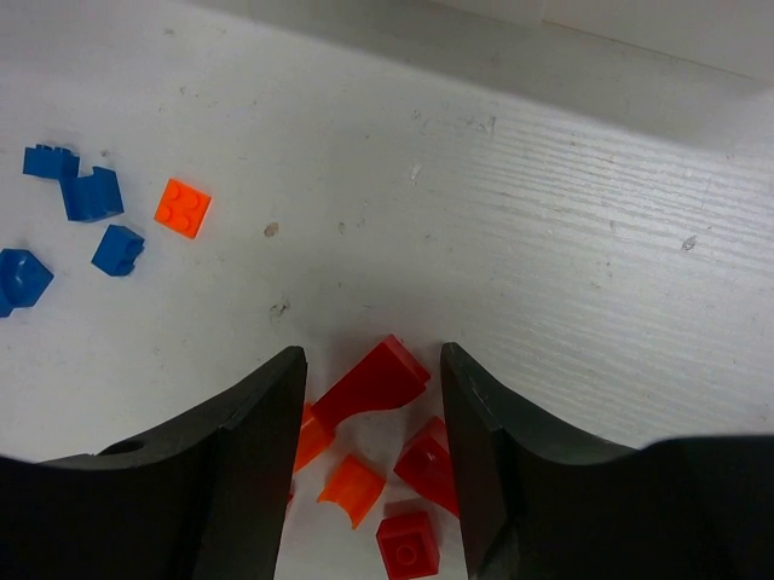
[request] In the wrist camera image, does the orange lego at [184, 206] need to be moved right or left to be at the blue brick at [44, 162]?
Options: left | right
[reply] left
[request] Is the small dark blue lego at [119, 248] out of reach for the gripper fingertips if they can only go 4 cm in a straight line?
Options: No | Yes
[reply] Yes
